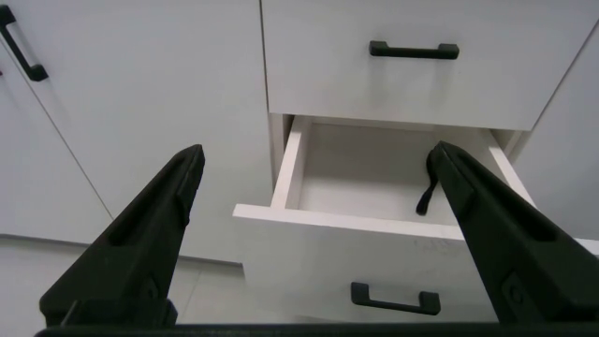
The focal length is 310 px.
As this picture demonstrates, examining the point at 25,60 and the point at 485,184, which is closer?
the point at 485,184

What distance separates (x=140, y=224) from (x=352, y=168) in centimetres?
54.5

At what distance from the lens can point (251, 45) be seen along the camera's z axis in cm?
39.0

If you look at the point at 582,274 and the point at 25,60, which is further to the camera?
the point at 25,60

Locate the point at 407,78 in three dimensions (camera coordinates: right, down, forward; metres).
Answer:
(0.144, -0.123, 0.397)

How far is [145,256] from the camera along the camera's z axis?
8.1 cm

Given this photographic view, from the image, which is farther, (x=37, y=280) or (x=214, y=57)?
(x=37, y=280)

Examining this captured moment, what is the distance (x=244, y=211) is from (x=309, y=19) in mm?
239

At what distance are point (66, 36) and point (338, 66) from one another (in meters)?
0.368

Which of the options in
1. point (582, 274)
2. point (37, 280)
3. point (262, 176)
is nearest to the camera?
point (582, 274)

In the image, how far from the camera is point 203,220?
0.627 meters

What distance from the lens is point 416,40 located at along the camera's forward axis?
367mm

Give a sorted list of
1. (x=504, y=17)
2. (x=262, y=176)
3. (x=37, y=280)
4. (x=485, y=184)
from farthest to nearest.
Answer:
1. (x=37, y=280)
2. (x=262, y=176)
3. (x=504, y=17)
4. (x=485, y=184)

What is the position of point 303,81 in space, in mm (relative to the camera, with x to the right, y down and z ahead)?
(9, -123, 414)

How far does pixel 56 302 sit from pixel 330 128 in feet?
2.126

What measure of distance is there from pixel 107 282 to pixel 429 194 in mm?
551

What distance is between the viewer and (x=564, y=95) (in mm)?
393

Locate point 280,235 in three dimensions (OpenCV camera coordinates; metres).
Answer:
(-0.017, 0.062, 0.301)

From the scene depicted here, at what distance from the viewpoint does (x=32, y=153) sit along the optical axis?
22.11 inches

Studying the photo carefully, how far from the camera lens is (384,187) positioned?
1.907 ft

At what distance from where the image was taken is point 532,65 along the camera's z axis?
0.372 metres

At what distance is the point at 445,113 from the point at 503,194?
0.365 m

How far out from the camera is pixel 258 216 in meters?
0.291
